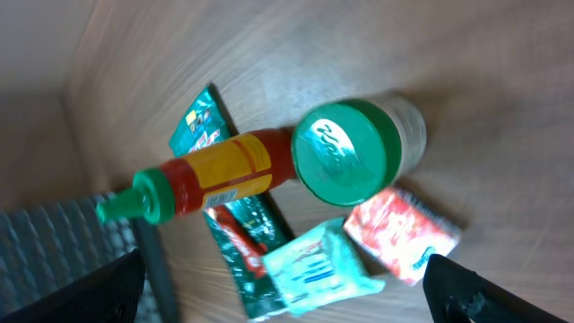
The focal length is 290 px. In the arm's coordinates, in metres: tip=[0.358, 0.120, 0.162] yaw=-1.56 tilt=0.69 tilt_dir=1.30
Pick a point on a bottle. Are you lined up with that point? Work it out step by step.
Bottle: pixel (234, 170)
Where the gripper would land if lowered vertically: (394, 185)
Gap right in the picture ≈ -0.123 m
Gap up in the picture ≈ -0.009 m (measured in the arm's xy plane; from this camera angle, the point appears above the landing spot)
Picture right, in the arm's axes = (cos(yaw), sin(yaw)) = (cos(-1.56), sin(-1.56)) = (0.011, -1.000)
Picture up, in the arm's axes = (-sin(yaw), cos(yaw)) = (1.000, 0.011)
Move = gap right · picture right + gap up · picture up = -0.123 · (0.011, -1.000) + (-0.009) · (1.000, 0.011) = (-0.010, 0.123) m
New position = tip + move = (0.358, 0.120) + (-0.010, 0.123) = (0.348, 0.243) m
Distance to move = √((-0.010)² + 0.123²) = 0.123 m
Lined up (within 0.02 m)? 0.123 ≥ 0.02, so no
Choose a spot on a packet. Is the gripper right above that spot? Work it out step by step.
Packet: pixel (316, 269)
Where the gripper would land if lowered vertically: (394, 185)
Gap right in the picture ≈ -0.081 m
Gap up in the picture ≈ -0.118 m
Picture right, in the arm's axes = (cos(yaw), sin(yaw)) = (cos(-1.56), sin(-1.56)) = (0.011, -1.000)
Picture up, in the arm's axes = (-sin(yaw), cos(yaw)) = (1.000, 0.011)
Move = gap right · picture right + gap up · picture up = -0.081 · (0.011, -1.000) + (-0.118) · (1.000, 0.011) = (-0.119, 0.080) m
New position = tip + move = (0.358, 0.120) + (-0.119, 0.080) = (0.239, 0.200) m
Distance to move = √((-0.119)² + 0.080²) = 0.143 m
Lined up (within 0.02 m)? 0.143 ≥ 0.02, so no
